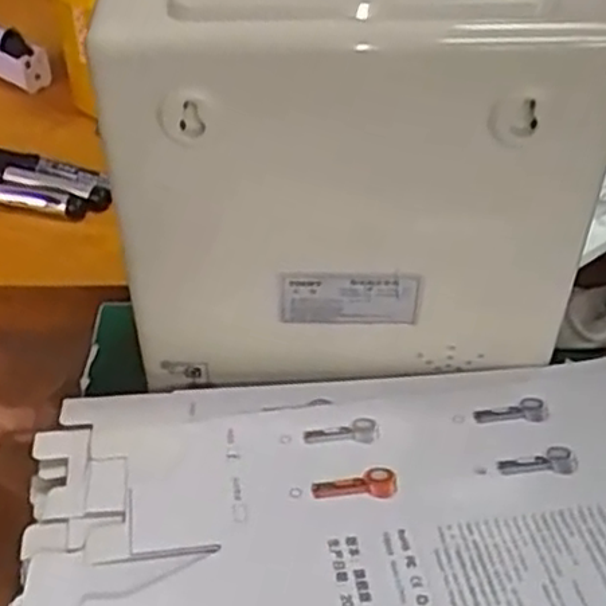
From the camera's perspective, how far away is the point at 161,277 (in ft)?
1.20

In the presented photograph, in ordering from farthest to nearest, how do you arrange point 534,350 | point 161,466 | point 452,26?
point 534,350 > point 161,466 > point 452,26

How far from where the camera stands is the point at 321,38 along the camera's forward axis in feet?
0.95

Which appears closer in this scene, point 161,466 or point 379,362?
point 161,466

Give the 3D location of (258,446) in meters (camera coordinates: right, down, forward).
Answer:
(-0.018, 0.058, 0.353)

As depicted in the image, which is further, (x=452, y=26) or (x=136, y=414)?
(x=136, y=414)

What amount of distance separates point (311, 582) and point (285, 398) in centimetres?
9.7

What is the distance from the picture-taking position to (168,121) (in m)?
0.31

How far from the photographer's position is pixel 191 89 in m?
0.30

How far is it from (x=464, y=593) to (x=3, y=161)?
1.497 ft

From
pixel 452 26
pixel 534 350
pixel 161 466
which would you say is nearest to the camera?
pixel 452 26

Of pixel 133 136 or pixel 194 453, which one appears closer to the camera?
pixel 133 136

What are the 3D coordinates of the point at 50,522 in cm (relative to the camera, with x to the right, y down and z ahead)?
(-9.7, 8.4, 33.0)

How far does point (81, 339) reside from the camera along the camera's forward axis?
100.3 cm

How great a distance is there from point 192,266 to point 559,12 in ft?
0.55

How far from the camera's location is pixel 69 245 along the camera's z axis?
0.57 m

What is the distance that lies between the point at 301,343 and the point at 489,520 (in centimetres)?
11.3

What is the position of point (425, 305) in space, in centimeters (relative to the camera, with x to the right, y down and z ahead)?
(5.1, 0.1, 36.8)

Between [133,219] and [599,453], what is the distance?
204mm

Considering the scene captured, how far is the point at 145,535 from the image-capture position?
1.037ft

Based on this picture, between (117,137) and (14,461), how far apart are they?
0.74 m

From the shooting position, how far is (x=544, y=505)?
0.33m

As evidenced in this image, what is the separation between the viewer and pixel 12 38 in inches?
27.09
